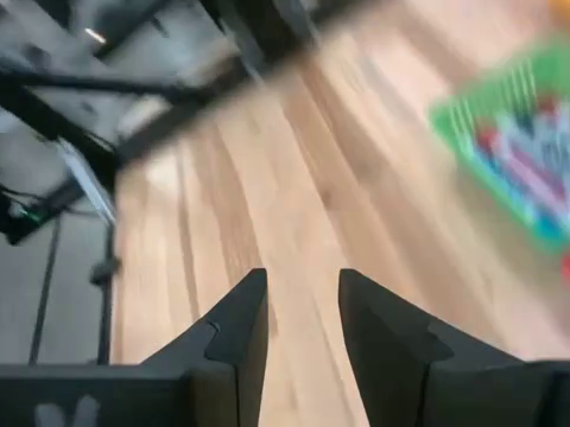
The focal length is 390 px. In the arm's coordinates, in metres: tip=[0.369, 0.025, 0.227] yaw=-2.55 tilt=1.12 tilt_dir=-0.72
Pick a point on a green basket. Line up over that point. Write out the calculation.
Green basket: at (564, 70)
Where the gripper would land: below the image
Offset right in the image ≈ 0.173 m
Offset up in the image ≈ 0.233 m
Image right, in the arm's axes = (cos(yaw), sin(yaw)) = (cos(-2.55), sin(-2.55)) = (-0.830, -0.558)
Image up, in the arm's axes = (-sin(yaw), cos(yaw)) = (0.558, -0.830)
Move = offset right × image right + offset up × image up = 0.173 × (-0.830, -0.558) + 0.233 × (0.558, -0.830) = (-0.014, -0.290) m
Target = tip + move = (0.369, 0.025) + (-0.014, -0.290) = (0.355, -0.265) m
Length of the move = √((-0.014)² + (-0.290)²) = 0.290 m
Lined up to begin with (within 0.02 m)? 0.290 ≥ 0.02, so no
